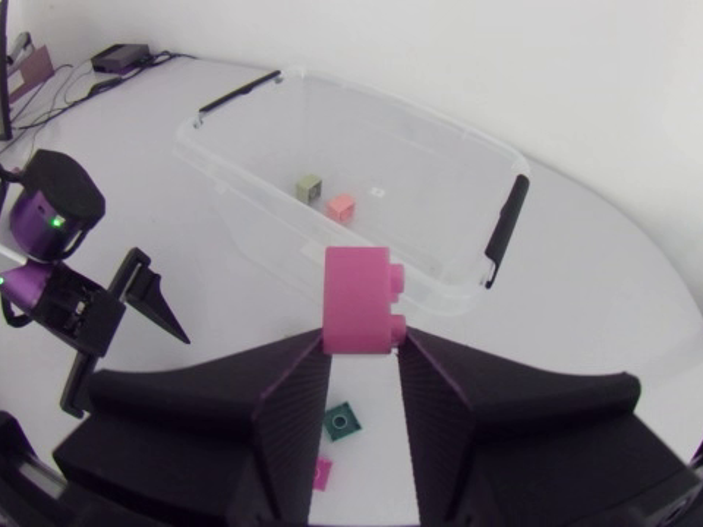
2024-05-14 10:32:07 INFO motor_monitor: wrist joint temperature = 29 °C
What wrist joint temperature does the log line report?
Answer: The log line reports a wrist joint temperature of 29 °C.
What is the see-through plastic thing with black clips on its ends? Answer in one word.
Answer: Bin
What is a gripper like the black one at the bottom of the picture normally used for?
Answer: It is used to grasp and move objects.
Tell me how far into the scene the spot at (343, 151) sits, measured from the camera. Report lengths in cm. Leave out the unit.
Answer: 38.1
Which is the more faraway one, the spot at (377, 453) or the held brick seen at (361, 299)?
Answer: spot at (377, 453)
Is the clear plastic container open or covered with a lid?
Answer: Open, no lid
